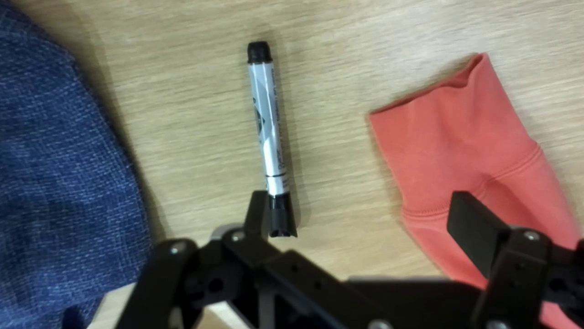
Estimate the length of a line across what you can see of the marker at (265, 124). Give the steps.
Physical size: about 13.1 cm
Endpoints: (254, 42), (281, 236)
Size in the image = sqrt((281 - 254)^2 + (236 - 42)^2) = 196 px
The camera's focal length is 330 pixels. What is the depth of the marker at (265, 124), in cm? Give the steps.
Depth = focal length * physical size / size in the image = 330 * 13.1 / 196 = 22.1 cm
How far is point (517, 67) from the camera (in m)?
0.23
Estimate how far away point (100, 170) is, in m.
0.23
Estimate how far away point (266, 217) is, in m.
0.14
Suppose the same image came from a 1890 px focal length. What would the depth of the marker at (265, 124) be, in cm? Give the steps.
Depth = focal length * physical size / size in the image = 1890 * 13.1 / 196 = 126.3 cm
